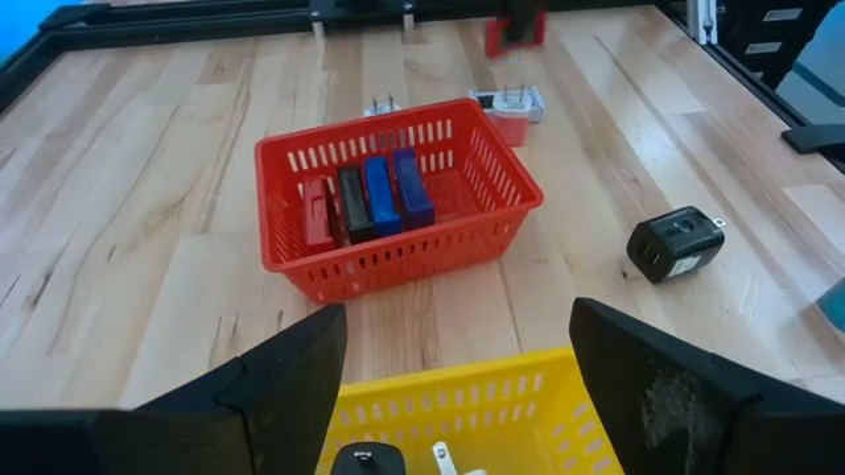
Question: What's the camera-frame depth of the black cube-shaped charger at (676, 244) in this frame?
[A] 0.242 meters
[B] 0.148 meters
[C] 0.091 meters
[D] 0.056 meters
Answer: A

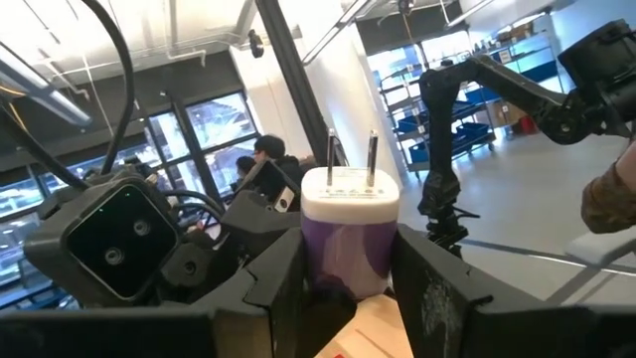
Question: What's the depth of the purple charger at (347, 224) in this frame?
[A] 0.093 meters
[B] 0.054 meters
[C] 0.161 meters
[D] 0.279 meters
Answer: A

